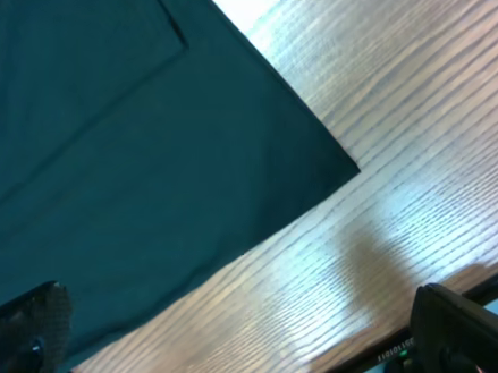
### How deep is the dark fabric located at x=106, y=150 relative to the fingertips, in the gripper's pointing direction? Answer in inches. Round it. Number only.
9

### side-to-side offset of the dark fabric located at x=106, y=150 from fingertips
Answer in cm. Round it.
left by 12

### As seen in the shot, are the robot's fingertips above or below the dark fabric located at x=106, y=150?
below

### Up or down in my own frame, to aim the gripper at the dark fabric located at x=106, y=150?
down

